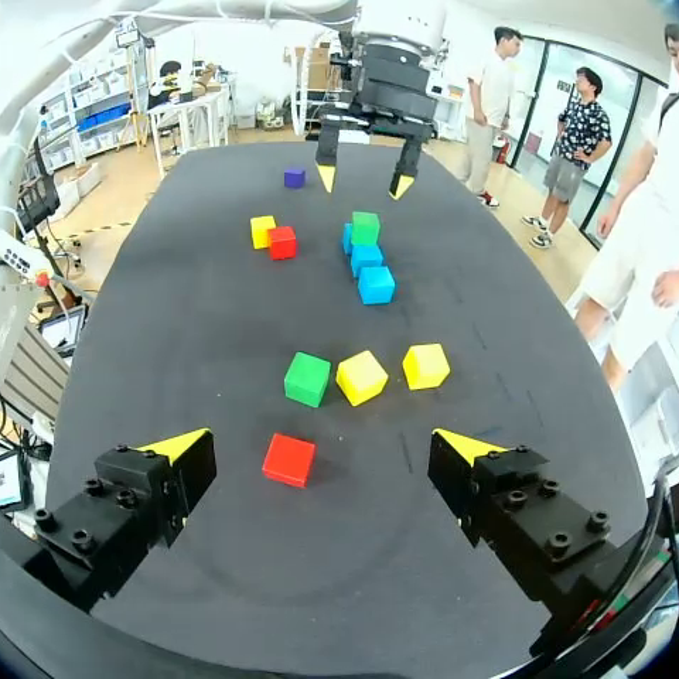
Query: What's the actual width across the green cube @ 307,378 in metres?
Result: Approximately 0.034 m
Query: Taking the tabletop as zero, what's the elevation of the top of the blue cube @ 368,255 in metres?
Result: Approximately 0.029 m
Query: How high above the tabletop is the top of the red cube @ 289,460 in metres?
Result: Approximately 0.030 m
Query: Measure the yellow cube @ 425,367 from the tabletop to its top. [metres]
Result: Approximately 0.029 m
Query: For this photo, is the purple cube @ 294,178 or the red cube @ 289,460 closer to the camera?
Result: The red cube
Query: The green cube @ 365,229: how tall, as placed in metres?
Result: Approximately 0.059 m
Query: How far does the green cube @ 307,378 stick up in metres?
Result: Approximately 0.031 m
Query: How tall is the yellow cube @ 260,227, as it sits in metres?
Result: Approximately 0.030 m
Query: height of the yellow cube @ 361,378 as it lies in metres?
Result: Approximately 0.030 m
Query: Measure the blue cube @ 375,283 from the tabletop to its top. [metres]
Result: Approximately 0.030 m
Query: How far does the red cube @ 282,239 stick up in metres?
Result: Approximately 0.029 m
